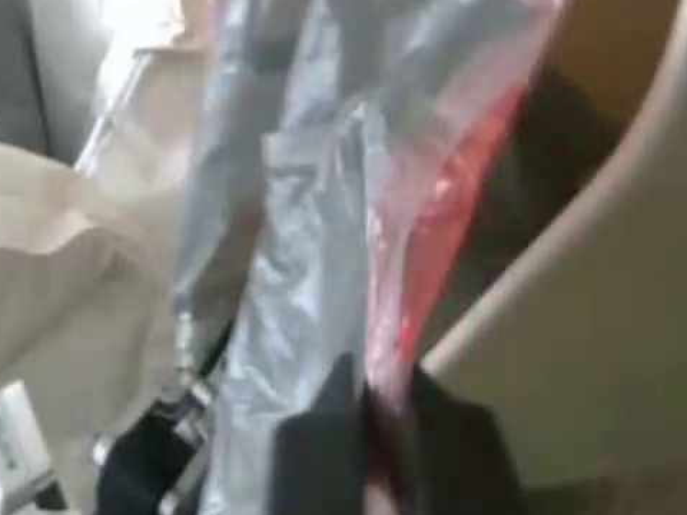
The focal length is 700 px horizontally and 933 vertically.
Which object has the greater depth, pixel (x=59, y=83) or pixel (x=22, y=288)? Pixel (x=59, y=83).
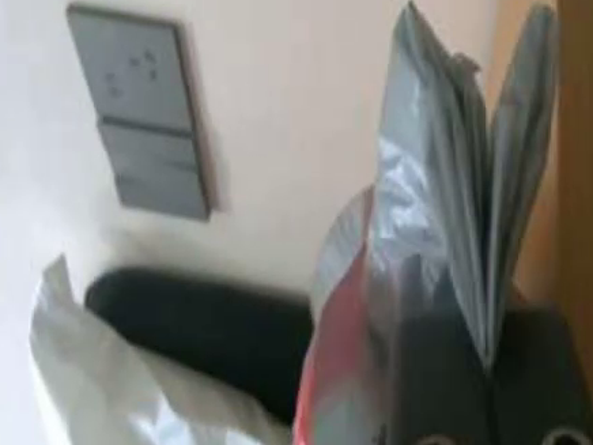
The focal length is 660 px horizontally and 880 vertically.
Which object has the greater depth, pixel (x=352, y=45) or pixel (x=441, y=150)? Pixel (x=352, y=45).
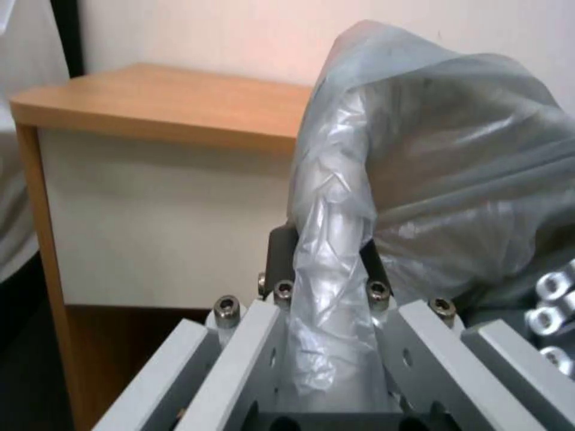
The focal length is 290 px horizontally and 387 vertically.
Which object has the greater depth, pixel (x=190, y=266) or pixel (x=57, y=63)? Pixel (x=57, y=63).
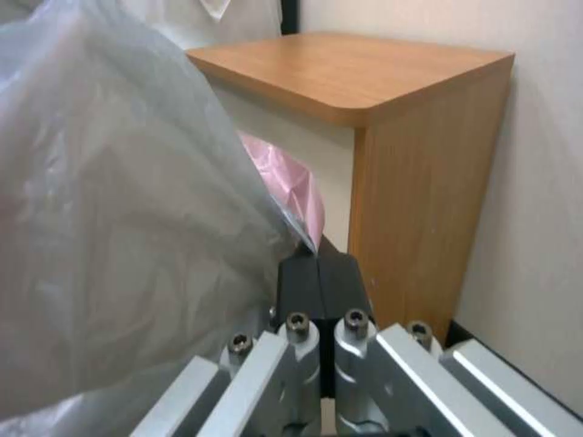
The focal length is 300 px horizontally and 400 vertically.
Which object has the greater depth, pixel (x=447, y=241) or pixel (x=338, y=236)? Pixel (x=447, y=241).
